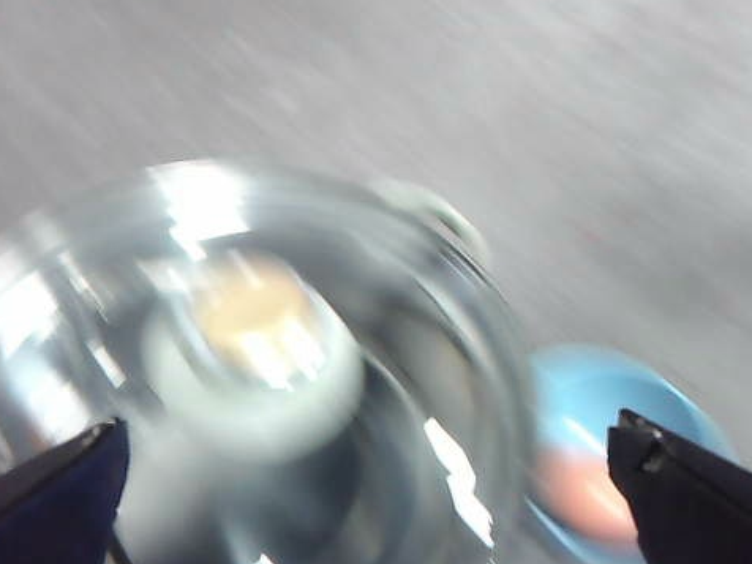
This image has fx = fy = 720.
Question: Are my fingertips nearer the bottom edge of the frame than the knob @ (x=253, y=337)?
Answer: yes

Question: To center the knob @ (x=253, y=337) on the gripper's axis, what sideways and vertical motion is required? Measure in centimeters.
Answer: 3.8 cm to the left, 2.4 cm down

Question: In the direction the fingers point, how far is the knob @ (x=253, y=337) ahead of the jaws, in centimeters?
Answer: 9.8 cm

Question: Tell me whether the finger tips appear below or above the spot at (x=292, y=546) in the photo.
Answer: above

